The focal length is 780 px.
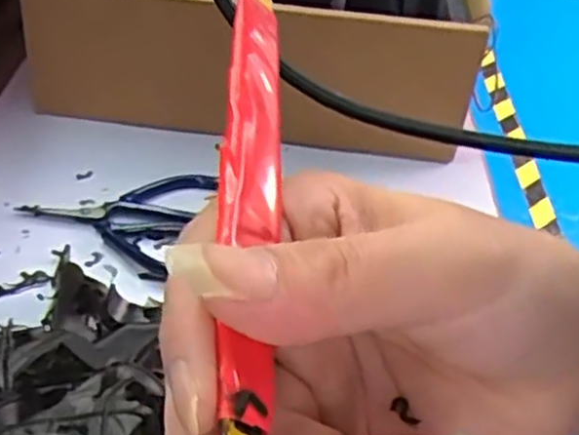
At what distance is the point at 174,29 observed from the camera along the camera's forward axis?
438 mm

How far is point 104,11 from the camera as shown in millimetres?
432

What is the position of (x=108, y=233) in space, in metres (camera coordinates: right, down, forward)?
(-0.089, 0.008, 0.380)

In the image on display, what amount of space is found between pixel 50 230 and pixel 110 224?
0.030m

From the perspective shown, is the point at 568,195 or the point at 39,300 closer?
the point at 39,300

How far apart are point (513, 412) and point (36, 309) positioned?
0.232 m

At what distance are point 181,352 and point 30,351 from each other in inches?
6.66

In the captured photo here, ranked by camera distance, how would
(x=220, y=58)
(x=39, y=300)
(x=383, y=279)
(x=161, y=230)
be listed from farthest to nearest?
(x=220, y=58)
(x=161, y=230)
(x=39, y=300)
(x=383, y=279)

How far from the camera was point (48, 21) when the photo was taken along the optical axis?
1.464 feet

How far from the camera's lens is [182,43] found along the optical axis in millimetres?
448

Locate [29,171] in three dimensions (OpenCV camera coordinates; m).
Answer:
(-0.142, -0.025, 0.421)

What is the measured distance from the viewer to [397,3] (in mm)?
550

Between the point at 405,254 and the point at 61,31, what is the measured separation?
0.363 meters

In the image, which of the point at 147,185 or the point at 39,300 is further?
the point at 147,185

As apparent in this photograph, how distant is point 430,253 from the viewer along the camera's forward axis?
145mm

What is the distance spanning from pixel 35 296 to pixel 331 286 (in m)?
0.246

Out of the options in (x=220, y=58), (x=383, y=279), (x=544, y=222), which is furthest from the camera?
(x=544, y=222)

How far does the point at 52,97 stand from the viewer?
1.632 ft

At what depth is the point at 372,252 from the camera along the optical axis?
0.465 ft

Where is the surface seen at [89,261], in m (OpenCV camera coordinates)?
(-0.096, 0.021, 0.370)

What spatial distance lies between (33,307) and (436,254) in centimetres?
24.5

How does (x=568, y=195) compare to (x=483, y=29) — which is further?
(x=568, y=195)

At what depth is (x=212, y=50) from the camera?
0.451 m
